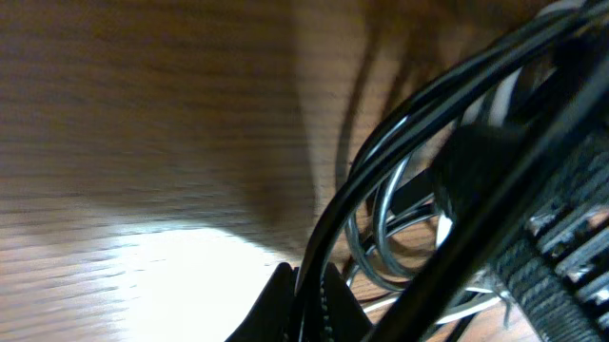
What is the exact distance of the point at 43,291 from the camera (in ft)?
0.27

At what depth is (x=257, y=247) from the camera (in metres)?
0.10

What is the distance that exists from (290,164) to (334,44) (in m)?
0.04

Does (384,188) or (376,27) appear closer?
(376,27)

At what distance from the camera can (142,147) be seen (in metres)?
0.07

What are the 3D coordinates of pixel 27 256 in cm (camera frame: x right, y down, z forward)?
(-6.8, 2.1, 7.5)

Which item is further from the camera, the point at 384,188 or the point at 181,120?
the point at 384,188

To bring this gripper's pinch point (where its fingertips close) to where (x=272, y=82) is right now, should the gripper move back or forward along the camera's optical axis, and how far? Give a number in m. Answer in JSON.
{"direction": "back", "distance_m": 0.020}

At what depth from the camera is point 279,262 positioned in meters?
0.11

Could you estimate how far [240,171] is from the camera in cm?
8.5

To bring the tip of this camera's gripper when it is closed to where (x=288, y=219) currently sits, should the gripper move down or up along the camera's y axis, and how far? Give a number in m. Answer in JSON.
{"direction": "up", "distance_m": 0.018}

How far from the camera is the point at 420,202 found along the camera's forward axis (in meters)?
0.11

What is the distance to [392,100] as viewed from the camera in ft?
0.30

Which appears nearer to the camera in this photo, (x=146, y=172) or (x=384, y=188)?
(x=146, y=172)

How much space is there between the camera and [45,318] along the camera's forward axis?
0.280 feet

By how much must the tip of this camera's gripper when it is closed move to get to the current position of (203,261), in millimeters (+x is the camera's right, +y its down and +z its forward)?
(-31, -6, 1)

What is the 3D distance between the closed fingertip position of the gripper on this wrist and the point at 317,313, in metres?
0.01

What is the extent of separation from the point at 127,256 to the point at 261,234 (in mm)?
38

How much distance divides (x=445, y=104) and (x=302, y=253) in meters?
0.07

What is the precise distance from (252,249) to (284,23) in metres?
0.07

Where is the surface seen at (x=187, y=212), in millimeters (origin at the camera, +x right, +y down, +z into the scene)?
(-33, 11, 85)

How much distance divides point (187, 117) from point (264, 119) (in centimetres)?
1.8

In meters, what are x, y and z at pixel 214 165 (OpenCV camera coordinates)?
(-0.024, -0.001, 0.081)

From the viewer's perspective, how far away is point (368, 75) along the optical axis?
0.08 m
